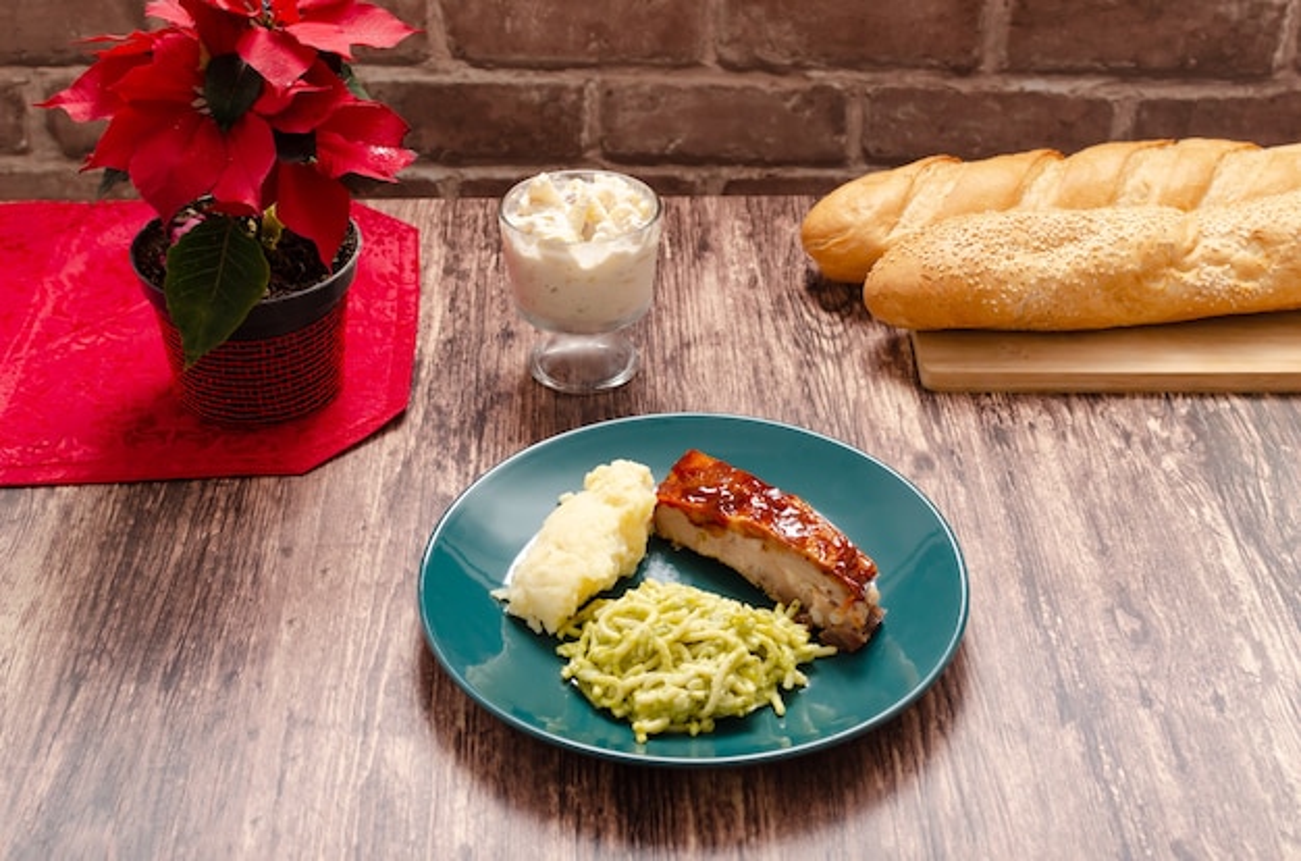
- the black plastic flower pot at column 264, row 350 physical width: 13 cm
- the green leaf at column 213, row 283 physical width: 5 cm
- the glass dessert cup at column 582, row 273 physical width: 8 cm
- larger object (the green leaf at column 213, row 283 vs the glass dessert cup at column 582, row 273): The glass dessert cup
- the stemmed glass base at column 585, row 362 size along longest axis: 6 cm
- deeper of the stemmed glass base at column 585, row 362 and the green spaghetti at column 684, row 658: The stemmed glass base
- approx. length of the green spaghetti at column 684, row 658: 13 cm
